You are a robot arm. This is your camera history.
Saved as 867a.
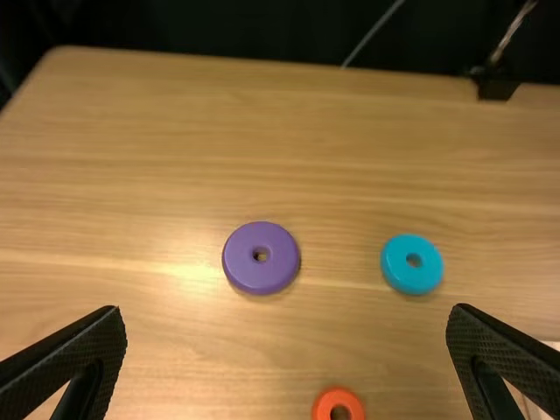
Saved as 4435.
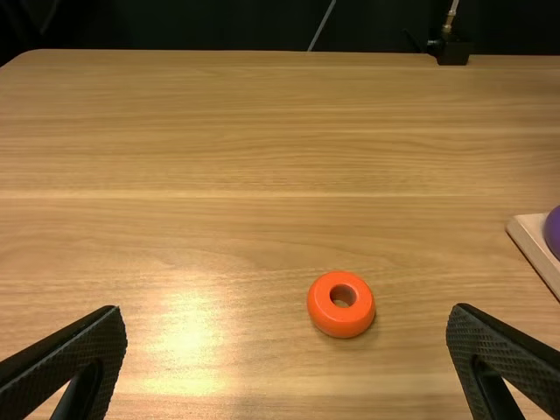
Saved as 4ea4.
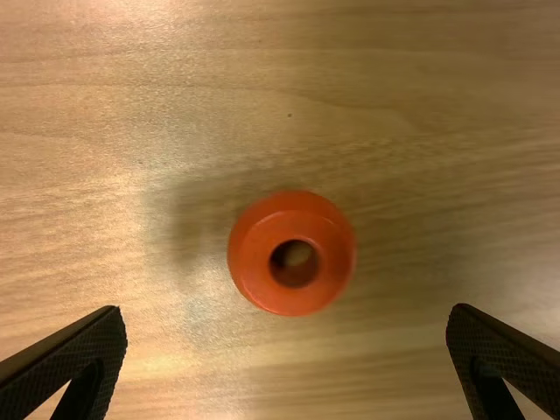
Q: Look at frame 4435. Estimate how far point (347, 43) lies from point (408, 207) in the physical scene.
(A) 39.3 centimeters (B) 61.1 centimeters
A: A
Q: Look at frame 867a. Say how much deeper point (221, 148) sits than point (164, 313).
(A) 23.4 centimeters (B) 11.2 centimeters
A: B
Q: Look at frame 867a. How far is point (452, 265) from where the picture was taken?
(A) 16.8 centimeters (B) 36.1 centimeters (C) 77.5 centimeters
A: B
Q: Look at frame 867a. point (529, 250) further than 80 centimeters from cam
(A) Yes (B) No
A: B
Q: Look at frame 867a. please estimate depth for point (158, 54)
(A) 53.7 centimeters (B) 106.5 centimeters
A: A
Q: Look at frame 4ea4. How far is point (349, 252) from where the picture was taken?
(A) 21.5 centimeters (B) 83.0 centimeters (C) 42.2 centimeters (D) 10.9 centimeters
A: D
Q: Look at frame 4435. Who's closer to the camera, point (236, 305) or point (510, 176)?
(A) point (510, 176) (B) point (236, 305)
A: B
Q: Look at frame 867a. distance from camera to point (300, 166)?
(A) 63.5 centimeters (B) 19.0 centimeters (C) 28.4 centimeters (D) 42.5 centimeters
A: D
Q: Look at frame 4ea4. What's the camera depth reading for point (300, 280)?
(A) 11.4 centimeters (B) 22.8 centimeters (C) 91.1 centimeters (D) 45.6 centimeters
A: A
